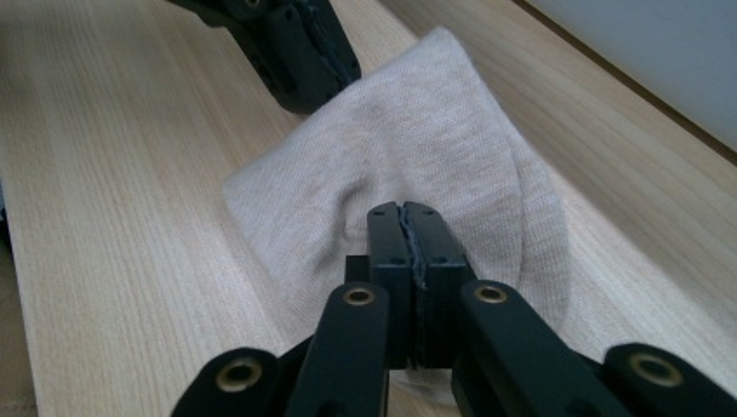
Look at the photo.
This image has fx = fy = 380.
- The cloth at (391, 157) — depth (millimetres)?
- Close to 95 millimetres.
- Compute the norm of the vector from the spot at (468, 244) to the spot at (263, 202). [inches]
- 2 inches
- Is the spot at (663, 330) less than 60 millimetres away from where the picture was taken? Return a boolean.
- False
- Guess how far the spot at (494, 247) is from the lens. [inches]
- Looks like 4 inches.
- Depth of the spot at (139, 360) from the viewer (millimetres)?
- I'd estimate 114 millimetres.
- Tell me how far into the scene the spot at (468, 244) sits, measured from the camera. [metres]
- Maybe 0.09 metres.
